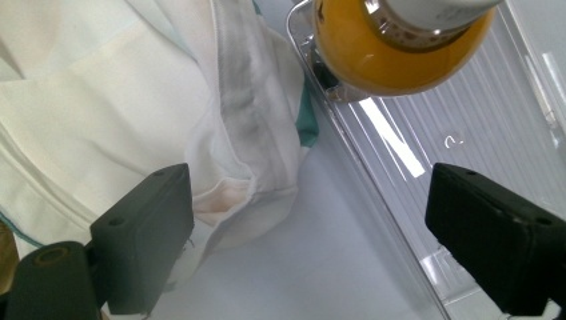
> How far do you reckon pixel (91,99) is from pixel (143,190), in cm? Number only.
20.4
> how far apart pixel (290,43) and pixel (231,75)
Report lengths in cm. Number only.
9.1
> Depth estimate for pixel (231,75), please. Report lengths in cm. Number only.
14.8
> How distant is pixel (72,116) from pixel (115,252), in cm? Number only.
22.3
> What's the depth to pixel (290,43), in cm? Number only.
22.0
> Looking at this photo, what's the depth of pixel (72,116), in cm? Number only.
23.4
